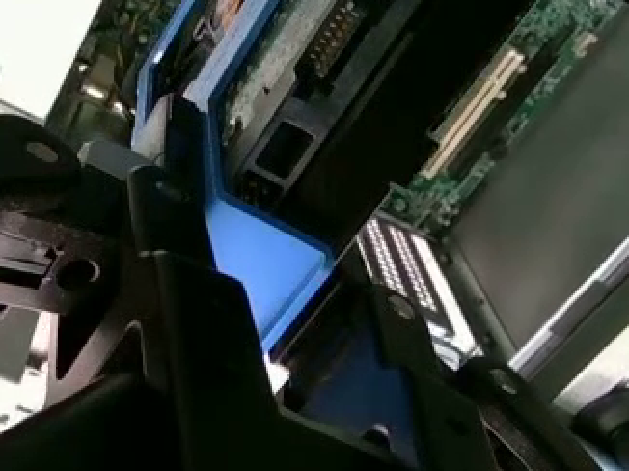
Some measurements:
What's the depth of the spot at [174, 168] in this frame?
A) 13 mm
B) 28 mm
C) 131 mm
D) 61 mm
C
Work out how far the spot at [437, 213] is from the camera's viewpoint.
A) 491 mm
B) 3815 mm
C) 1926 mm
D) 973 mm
A
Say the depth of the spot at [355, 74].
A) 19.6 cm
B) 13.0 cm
B
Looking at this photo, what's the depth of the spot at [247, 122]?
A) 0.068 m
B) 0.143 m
B
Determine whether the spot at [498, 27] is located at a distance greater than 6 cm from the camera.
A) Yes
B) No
A
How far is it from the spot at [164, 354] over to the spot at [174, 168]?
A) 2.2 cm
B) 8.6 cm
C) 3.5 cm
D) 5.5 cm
D
